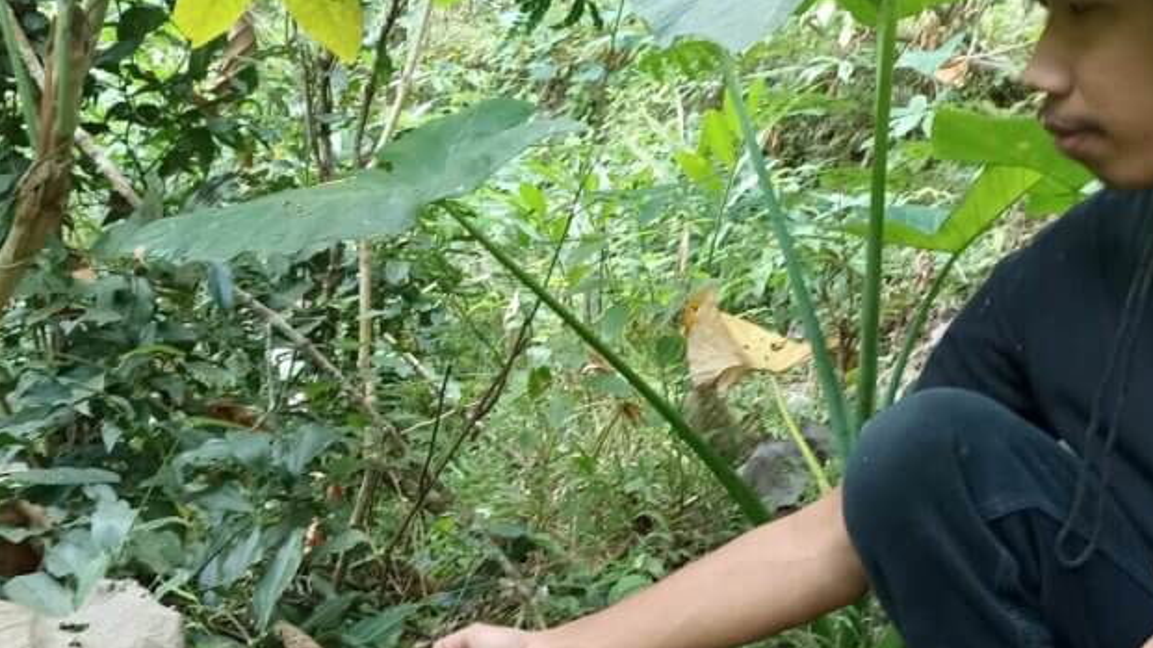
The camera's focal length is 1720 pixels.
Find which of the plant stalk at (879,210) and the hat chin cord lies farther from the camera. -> The plant stalk.
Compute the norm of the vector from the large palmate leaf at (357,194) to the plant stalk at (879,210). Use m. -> They're about 0.53 metres apart.
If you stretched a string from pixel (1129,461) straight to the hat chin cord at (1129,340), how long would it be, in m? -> Close to 0.09 metres.
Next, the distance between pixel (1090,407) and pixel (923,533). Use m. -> Straight line: 0.19 metres.
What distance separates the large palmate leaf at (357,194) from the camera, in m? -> About 1.30 metres from the camera.
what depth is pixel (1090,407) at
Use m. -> 1.34 metres from the camera.
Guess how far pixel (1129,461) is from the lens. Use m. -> Its depth is about 1.33 metres.
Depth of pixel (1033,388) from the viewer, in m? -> The depth is 1.40 metres.
